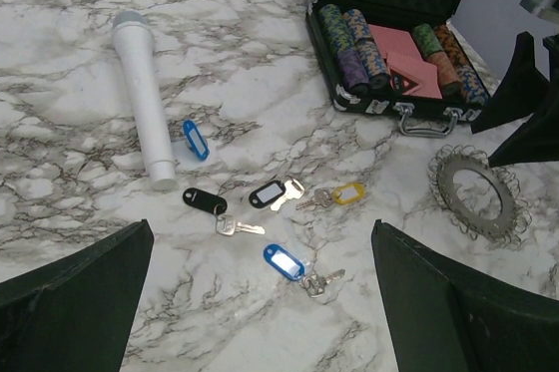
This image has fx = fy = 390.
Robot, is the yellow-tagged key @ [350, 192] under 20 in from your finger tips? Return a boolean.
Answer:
true
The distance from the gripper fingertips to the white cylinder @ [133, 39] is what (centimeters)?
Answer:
Around 38.8 cm to the white cylinder @ [133, 39].
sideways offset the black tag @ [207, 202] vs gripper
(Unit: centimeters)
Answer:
That's 6.8 cm left.
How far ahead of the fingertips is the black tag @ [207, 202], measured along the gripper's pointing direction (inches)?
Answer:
It's 6.6 in.
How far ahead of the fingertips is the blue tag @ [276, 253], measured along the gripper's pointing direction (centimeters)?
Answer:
Looks like 12.6 cm.
